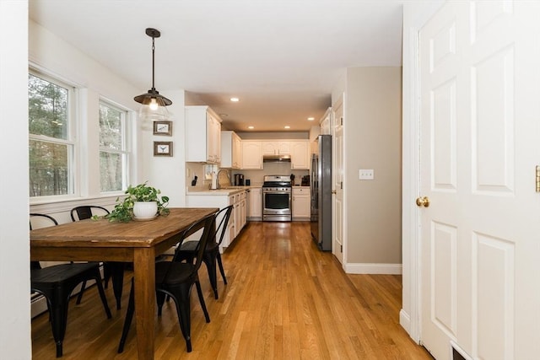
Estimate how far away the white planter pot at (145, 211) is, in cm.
202.3
